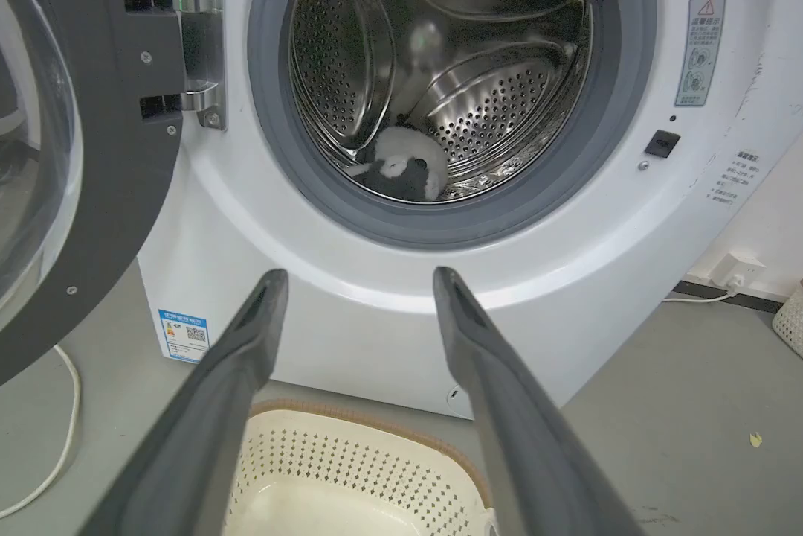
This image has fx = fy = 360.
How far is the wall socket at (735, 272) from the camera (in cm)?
90.4
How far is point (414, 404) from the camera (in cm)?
56.1
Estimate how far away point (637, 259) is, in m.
0.362
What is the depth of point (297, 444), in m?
0.440
